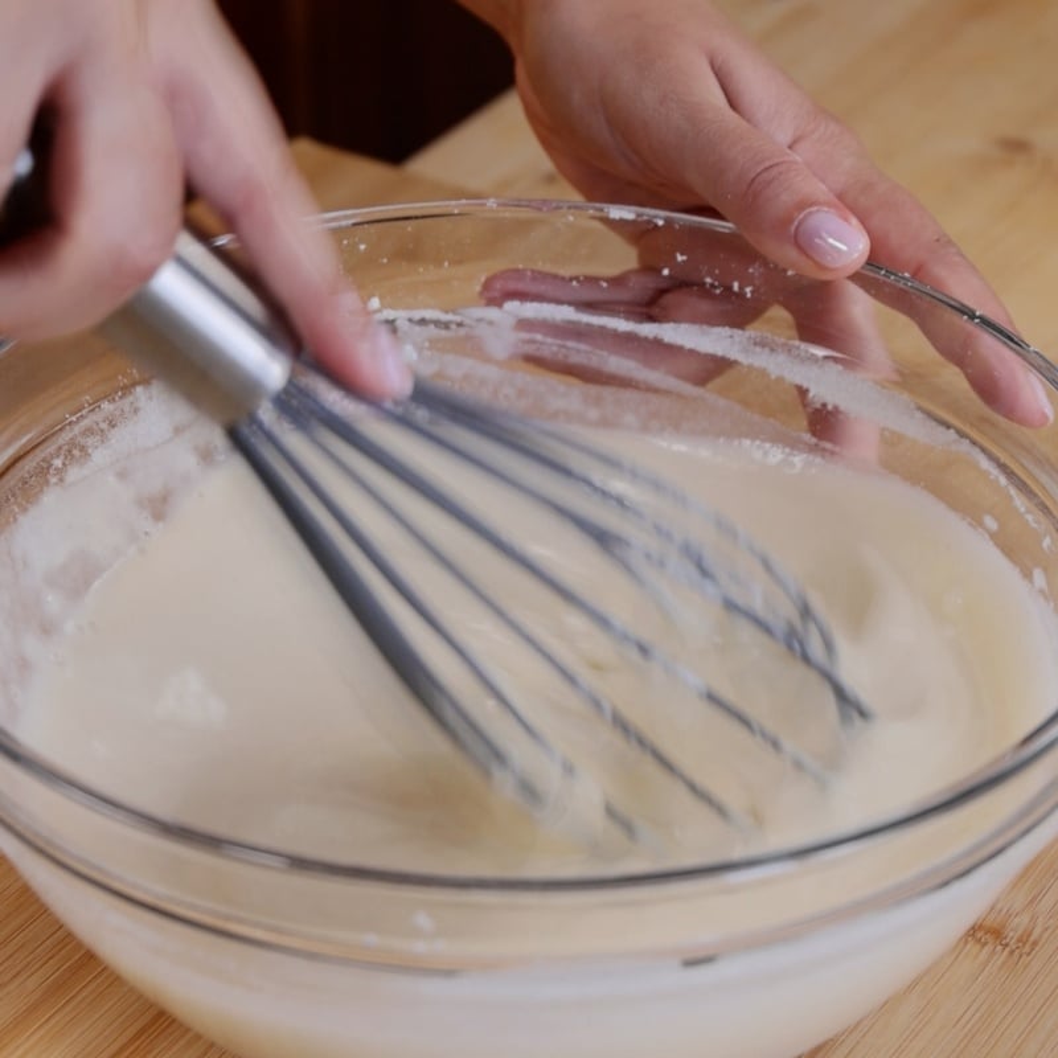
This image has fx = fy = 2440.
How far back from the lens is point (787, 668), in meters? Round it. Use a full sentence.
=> The range from the camera to point (787, 668) is 0.51 meters.
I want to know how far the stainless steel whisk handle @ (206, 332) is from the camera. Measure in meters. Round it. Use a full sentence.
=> The distance between the lens and the stainless steel whisk handle @ (206, 332) is 0.45 meters.
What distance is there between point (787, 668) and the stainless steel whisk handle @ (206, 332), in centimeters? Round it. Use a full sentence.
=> The straight-line distance between point (787, 668) and the stainless steel whisk handle @ (206, 332) is 14 centimeters.
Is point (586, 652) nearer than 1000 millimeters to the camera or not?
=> yes
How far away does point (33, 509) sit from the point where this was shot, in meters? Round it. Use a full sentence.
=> The distance from the camera to point (33, 509) is 0.55 meters.
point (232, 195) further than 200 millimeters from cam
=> yes
